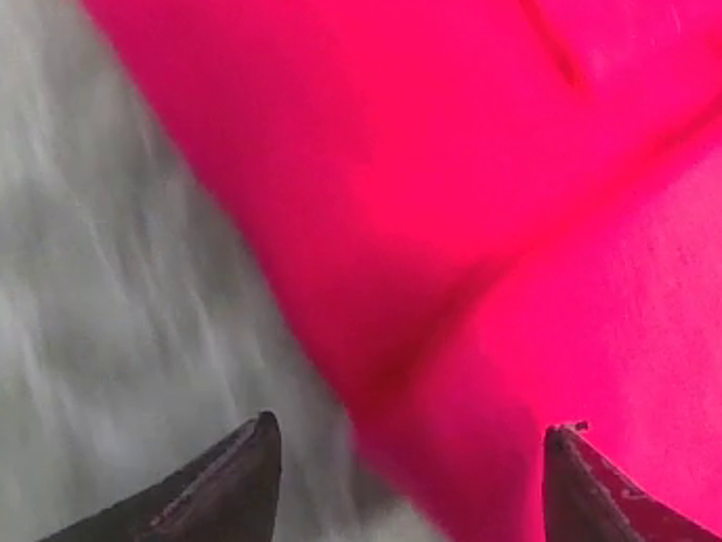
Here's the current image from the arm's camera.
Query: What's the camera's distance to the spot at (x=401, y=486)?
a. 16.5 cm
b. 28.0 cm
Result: a
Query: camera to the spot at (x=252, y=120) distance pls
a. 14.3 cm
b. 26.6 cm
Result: a
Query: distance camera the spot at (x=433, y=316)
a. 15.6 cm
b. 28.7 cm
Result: a
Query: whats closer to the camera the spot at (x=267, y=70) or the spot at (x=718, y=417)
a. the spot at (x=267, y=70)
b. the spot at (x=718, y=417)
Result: a
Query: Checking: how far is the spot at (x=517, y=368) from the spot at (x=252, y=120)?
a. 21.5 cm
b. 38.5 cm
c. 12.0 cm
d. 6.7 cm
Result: d
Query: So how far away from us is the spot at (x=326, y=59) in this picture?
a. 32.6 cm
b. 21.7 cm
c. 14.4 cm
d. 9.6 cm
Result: c
